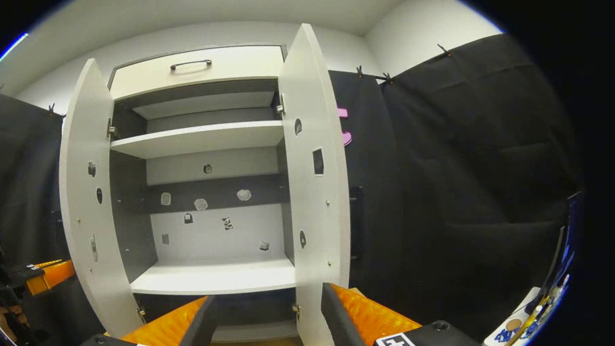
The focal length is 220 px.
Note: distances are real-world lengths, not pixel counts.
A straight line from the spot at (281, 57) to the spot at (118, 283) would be 817 millimeters long.
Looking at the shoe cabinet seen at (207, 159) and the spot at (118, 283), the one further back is the shoe cabinet seen at (207, 159).
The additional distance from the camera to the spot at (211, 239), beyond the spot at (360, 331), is 602 millimeters.
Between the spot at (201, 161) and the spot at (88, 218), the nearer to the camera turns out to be the spot at (88, 218).
